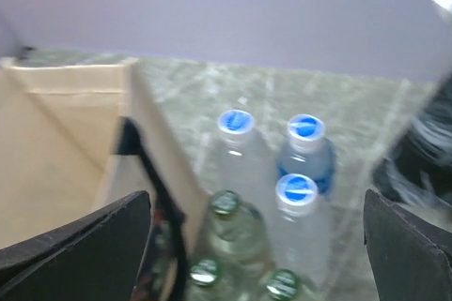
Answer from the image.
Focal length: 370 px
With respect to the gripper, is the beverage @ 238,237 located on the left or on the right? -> left
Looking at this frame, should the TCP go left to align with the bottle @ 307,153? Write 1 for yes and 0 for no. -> 0
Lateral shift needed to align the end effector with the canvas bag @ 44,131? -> left 24.1 cm
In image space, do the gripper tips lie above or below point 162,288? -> above
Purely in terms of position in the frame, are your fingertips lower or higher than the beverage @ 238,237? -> higher
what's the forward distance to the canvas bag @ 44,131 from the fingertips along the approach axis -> 19.4 cm
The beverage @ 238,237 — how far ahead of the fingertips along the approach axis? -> 9.2 cm
